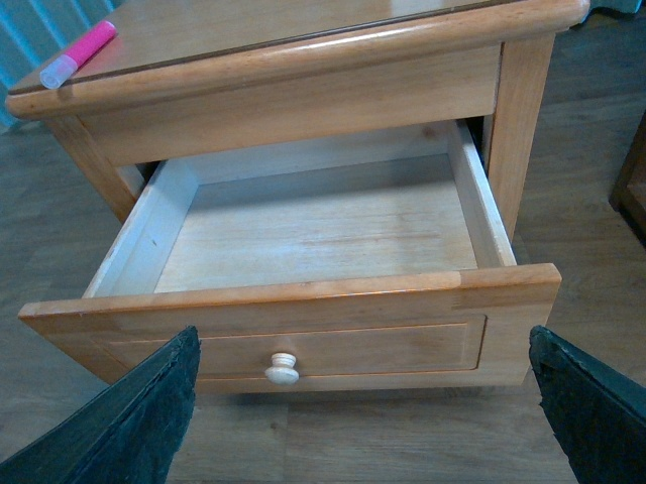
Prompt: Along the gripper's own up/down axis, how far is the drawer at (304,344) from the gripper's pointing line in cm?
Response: 13.8 centimeters down

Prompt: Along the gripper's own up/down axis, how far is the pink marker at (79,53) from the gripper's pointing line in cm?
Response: 4.1 centimeters up

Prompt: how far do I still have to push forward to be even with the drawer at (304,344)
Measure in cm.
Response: About 14.2 centimeters

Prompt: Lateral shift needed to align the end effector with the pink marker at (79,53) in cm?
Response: 23.4 centimeters to the left

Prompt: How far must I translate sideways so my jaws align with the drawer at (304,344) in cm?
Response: 2.3 centimeters to the left

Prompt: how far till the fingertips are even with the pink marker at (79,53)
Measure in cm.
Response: About 32.9 centimeters

